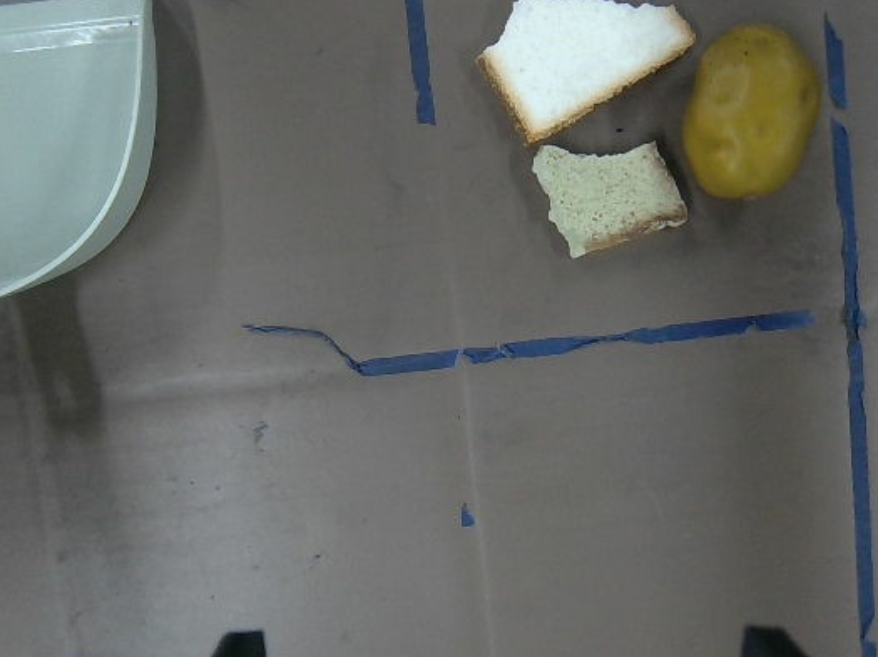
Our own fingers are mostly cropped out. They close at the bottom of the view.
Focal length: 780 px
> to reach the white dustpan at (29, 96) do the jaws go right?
nope
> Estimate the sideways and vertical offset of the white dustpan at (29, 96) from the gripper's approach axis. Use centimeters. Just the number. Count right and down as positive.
-24.5, -17.9
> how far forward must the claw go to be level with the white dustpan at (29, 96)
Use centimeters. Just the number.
29.5
